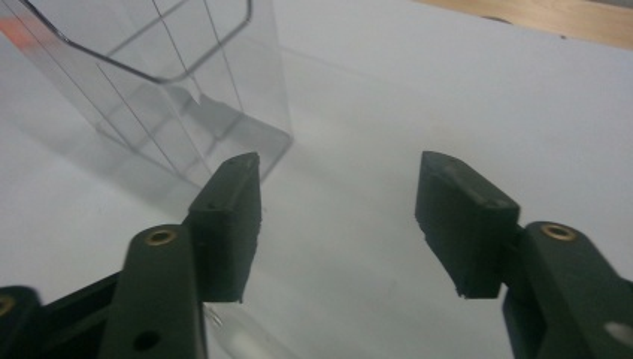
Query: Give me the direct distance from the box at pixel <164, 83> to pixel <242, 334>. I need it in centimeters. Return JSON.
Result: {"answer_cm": 10.8}
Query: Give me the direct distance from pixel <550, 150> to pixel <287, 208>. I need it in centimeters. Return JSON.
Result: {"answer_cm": 15.5}
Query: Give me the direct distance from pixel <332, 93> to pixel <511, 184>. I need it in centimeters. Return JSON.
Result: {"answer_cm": 12.3}
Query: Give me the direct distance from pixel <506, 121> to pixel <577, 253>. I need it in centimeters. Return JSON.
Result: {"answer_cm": 16.2}
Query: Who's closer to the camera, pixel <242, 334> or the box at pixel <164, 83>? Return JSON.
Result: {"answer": "box at pixel <164, 83>"}
